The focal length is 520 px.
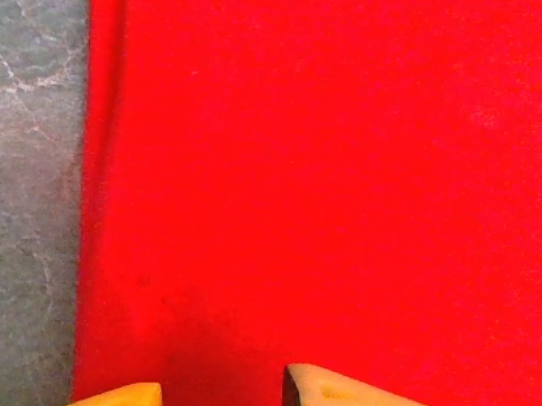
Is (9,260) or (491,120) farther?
(491,120)

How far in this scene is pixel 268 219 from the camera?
4.29 inches

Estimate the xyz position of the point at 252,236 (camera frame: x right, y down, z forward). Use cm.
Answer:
(-0.4, 0.7, 10.8)

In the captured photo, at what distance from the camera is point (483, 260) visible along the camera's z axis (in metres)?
0.13

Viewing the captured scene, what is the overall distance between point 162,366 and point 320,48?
0.07m

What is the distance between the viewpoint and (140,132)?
0.10 meters

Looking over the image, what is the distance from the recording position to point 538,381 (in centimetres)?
13.6

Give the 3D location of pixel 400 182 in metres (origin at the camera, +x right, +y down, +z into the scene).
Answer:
(0.029, -0.005, 0.121)

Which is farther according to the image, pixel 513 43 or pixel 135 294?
pixel 513 43

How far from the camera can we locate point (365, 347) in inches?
4.61

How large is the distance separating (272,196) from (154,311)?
0.03 meters

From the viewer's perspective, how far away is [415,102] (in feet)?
0.41

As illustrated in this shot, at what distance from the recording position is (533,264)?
5.39 inches

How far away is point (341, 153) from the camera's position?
116 mm

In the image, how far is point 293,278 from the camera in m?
0.11

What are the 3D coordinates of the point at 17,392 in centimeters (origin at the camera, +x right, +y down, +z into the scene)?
(-4.8, 3.6, 9.3)

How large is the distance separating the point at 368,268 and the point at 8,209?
7.7cm

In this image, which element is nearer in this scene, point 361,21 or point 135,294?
point 135,294

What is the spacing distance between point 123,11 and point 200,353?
0.07m

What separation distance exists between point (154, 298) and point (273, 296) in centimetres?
2.5

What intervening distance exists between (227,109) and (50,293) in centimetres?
5.1
